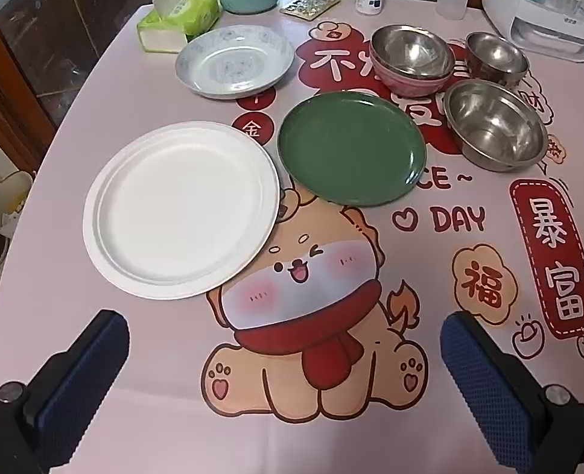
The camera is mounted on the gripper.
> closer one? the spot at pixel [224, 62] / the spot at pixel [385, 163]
the spot at pixel [385, 163]
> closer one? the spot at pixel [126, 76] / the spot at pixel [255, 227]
the spot at pixel [255, 227]
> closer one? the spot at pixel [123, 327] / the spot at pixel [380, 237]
the spot at pixel [123, 327]
